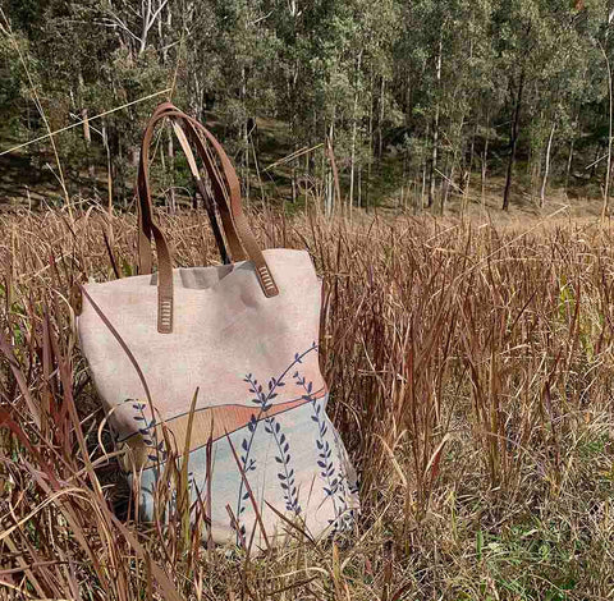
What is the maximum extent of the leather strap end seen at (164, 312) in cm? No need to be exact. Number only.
6

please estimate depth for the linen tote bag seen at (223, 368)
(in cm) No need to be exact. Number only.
115

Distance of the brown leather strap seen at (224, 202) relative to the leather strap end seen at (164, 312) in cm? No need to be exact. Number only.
21

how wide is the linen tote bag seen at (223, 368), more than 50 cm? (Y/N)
N.

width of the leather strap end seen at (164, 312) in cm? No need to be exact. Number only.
2

